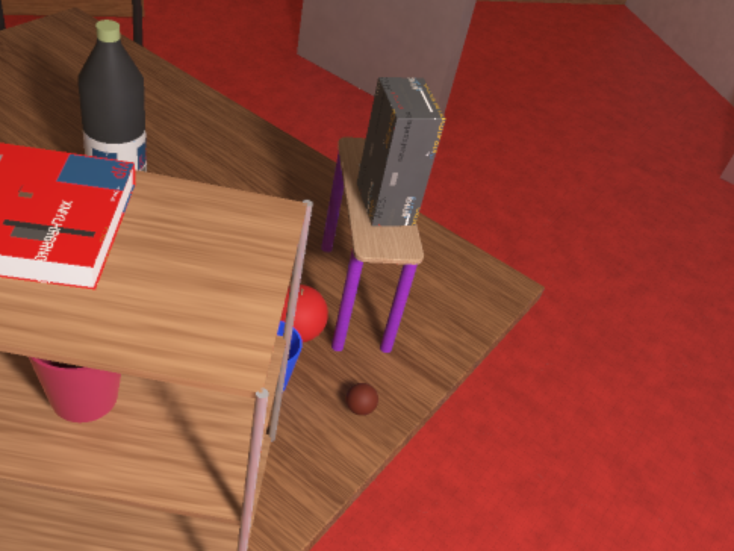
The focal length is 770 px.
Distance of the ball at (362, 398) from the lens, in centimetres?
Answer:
The depth of the ball at (362, 398) is 98.8 cm.
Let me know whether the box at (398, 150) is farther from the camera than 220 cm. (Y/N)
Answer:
N.
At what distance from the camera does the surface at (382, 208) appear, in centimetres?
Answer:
From the viewpoint of this photo, the surface at (382, 208) is 96.9 cm away.
